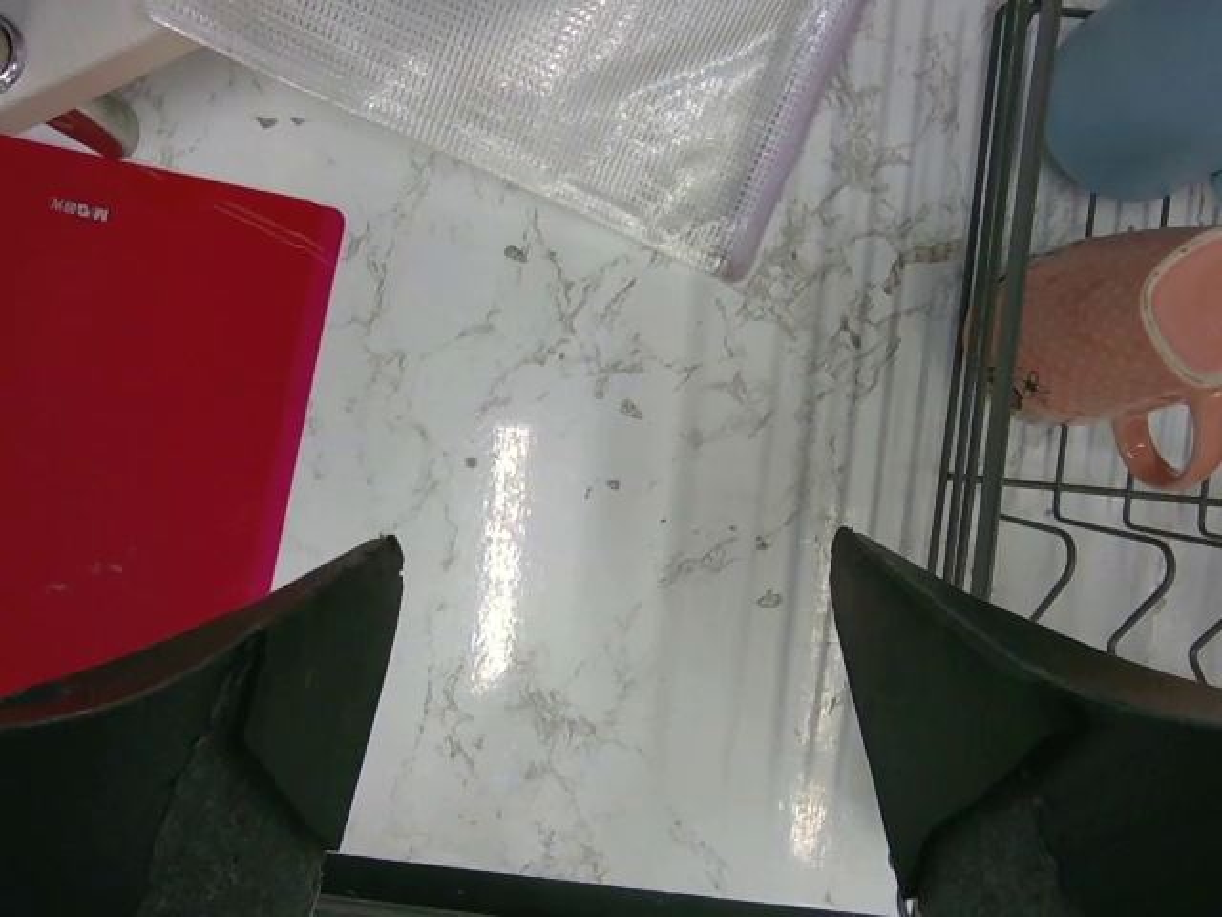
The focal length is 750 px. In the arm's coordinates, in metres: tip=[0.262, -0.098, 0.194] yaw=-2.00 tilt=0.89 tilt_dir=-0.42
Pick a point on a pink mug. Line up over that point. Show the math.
Pink mug: pixel (1121, 310)
Where the gripper would land: (623, 508)
Gap right in the picture: about 0.149 m
Gap up in the picture: about 0.065 m
Picture right, in the arm's axes = (cos(yaw), sin(yaw)) = (cos(-2.00), sin(-2.00)) = (-0.416, -0.909)
Picture up, in the arm's axes = (-sin(yaw), cos(yaw)) = (0.909, -0.416)
Move = gap right * picture right + gap up * picture up = 0.149 * (-0.416, -0.909) + 0.065 * (0.909, -0.416) = (-0.003, -0.162) m
New position = tip + move = (0.262, -0.098) + (-0.003, -0.162) = (0.259, -0.260) m
Length of the move = sqrt((-0.003)^2 + (-0.162)^2) = 0.162 m
Lined up before moving (within 0.02 m)? 0.162 >= 0.02, so no
